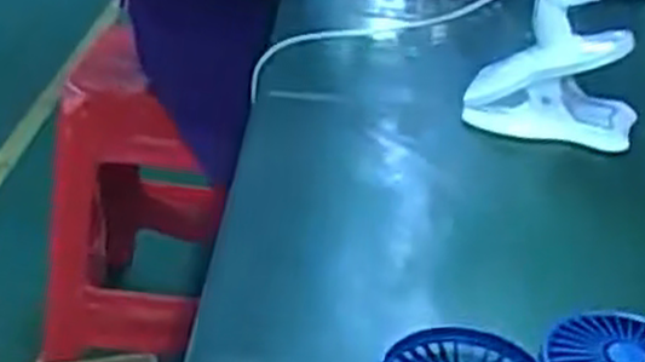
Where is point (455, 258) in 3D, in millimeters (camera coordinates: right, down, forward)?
(105, 61, 758)

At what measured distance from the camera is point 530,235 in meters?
0.765

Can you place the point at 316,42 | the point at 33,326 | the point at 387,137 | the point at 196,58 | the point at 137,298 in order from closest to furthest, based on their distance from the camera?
1. the point at 387,137
2. the point at 316,42
3. the point at 196,58
4. the point at 137,298
5. the point at 33,326

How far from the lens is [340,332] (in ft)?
1.712

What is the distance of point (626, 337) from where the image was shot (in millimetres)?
511

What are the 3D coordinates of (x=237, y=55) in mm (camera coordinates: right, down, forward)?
(-106, -159, 1245)

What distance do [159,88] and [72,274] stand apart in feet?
0.982

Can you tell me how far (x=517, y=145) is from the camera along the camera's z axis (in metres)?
0.759

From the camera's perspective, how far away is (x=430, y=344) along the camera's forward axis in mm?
513

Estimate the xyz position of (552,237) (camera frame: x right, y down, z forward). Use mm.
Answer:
(186, 46, 768)

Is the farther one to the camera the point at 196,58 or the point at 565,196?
the point at 196,58

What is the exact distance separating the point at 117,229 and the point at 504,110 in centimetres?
109.2

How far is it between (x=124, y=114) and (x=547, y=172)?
68.3 cm

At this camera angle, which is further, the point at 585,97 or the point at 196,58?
the point at 196,58

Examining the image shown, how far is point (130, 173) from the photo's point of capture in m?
1.620

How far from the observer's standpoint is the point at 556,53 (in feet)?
2.498

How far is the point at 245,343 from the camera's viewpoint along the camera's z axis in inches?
20.41

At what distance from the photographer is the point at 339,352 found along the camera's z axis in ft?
1.641

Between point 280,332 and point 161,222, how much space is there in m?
1.165

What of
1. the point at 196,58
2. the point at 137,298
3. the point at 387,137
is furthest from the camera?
the point at 137,298

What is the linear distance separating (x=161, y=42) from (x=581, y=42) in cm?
66.8

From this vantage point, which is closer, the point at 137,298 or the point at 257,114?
the point at 257,114

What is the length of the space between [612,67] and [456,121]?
5.25 inches
